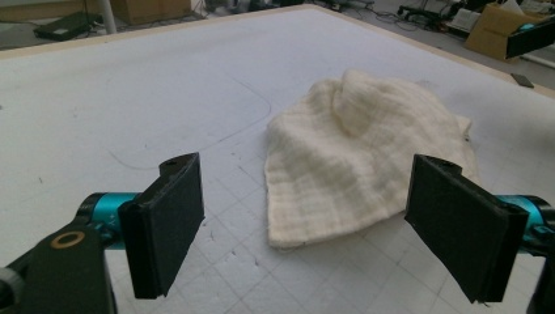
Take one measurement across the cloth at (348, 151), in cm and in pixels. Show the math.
Real size ≈ 13.1 cm
Edge pixels: (268, 182), (450, 114)
Apparent size = √((450 − 268)² + (182 − 114)²) = 194 px
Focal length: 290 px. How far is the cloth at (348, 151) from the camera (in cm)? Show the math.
Distance = focal length × real size / apparent size = 290 × 13.1 / 194 = 19.6 cm
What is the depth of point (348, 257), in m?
0.166
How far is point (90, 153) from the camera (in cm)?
20.1
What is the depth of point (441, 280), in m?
0.161
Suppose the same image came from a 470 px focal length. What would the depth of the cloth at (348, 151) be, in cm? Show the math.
Distance = focal length × real size / apparent size = 470 × 13.1 / 194 = 31.7 cm
